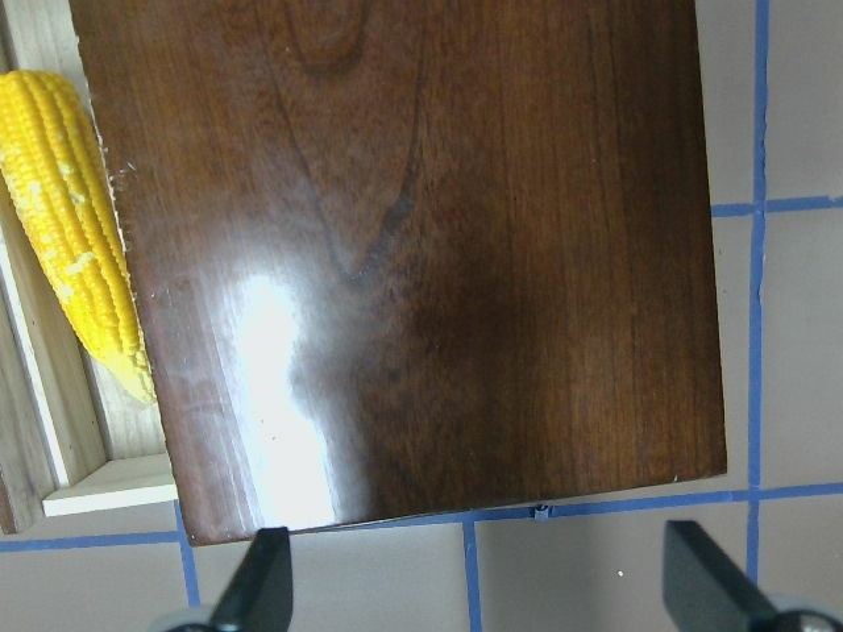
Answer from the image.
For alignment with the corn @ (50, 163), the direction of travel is left.
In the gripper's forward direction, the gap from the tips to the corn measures 154 millimetres.
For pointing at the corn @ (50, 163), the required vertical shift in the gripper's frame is up.
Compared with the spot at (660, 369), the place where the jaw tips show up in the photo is lower.
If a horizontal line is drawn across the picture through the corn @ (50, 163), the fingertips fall below it.
